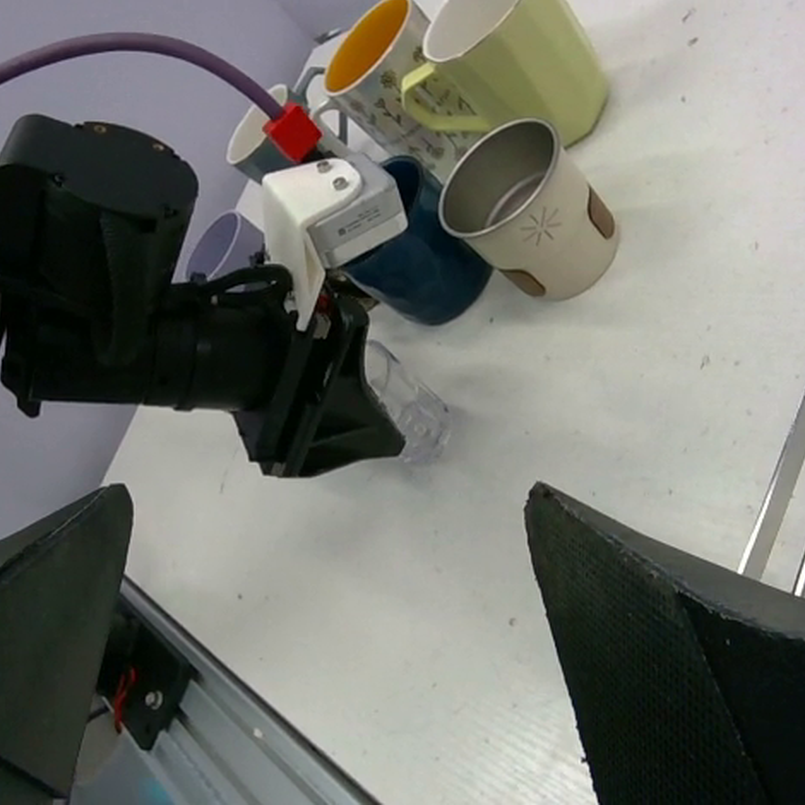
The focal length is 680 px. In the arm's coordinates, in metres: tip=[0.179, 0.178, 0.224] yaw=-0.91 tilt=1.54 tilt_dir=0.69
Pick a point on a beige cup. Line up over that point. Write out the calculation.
Beige cup: pixel (509, 221)
Where the gripper would land: (710, 677)
Gap right in the picture ≈ 0.002 m
Gap up in the picture ≈ 0.211 m
Picture right, in the arm's axes = (cos(yaw), sin(yaw)) = (cos(-0.91), sin(-0.91)) = (0.614, -0.790)
Picture up, in the arm's axes = (-sin(yaw), cos(yaw)) = (0.790, 0.614)
Move = gap right × picture right + gap up × picture up = 0.002 × (0.614, -0.790) + 0.211 × (0.790, 0.614) = (0.168, 0.128) m
Target = tip + move = (0.179, 0.178) + (0.168, 0.128) = (0.347, 0.306) m
Length of the move = √(0.168² + 0.128²) = 0.211 m
Lined up before the move (within 0.02 m)? 0.211 ≥ 0.02, so no
